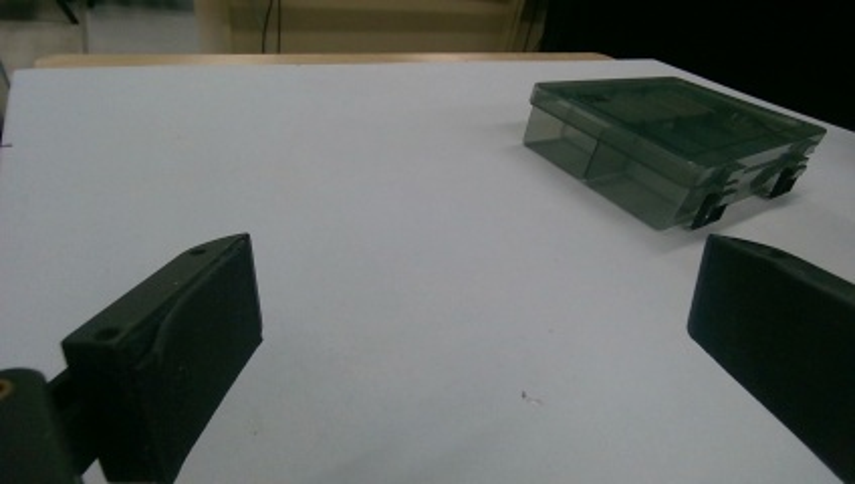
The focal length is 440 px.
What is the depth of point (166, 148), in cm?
25.1
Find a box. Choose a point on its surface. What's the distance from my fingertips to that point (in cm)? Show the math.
Where the fingertips would meet: pixel (466, 249), depth: about 11.2 cm
Box: pixel (670, 142), depth: about 26.7 cm
Ahead = object depth - fingertip depth = 26.7 - 11.2 = 15.5 cm
Right of the fingertips: about 13.9 cm
Down from the fingertips: about -6.3 cm
Total distance = sqrt(ahead^2 + right^2 + down^2) = sqrt(15.5^2 + 13.9^2 + (-6.3)^2) = 21.8 cm
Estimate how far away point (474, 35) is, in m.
1.837
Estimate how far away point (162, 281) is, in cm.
7.0
